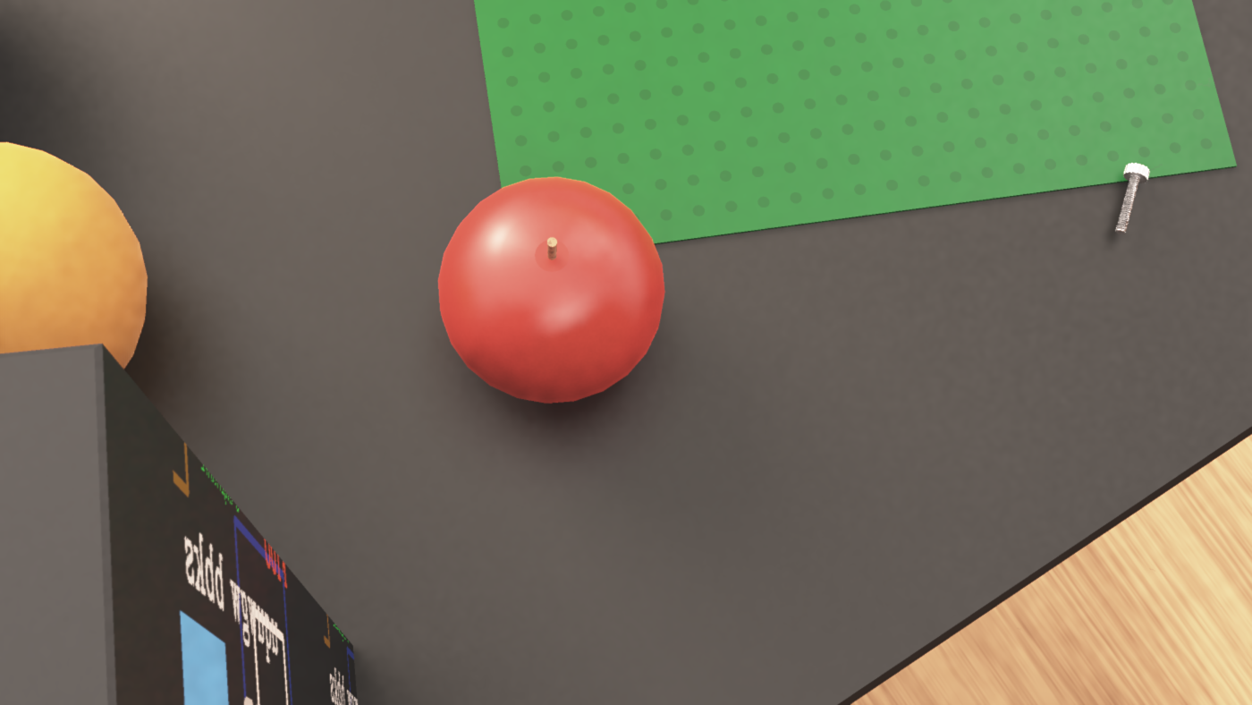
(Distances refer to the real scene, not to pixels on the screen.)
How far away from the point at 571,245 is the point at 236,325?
0.111 m

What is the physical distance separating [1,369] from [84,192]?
26.1cm

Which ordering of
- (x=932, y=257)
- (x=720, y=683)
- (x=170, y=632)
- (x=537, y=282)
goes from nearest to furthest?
(x=170, y=632)
(x=537, y=282)
(x=720, y=683)
(x=932, y=257)

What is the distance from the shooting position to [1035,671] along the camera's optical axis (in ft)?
4.572

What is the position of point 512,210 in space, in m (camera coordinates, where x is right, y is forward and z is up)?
(-0.030, 0.462, 0.037)

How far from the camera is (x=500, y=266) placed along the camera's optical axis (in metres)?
0.456

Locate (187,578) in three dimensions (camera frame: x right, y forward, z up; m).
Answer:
(-0.062, 0.249, -0.032)

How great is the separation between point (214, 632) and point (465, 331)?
8.06 inches

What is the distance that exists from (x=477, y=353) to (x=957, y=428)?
0.465 ft

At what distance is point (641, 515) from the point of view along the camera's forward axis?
0.495 meters

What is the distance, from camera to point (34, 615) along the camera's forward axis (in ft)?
0.656

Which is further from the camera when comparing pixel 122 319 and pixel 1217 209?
pixel 1217 209

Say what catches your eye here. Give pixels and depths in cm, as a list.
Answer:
- bolt (1133, 178): 52.4 cm

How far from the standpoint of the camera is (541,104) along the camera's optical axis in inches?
20.80

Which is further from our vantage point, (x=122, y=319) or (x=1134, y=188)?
(x=1134, y=188)

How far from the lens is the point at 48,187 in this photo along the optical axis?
1.472 feet

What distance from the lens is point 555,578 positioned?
1.604ft

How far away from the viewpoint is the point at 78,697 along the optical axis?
0.648ft
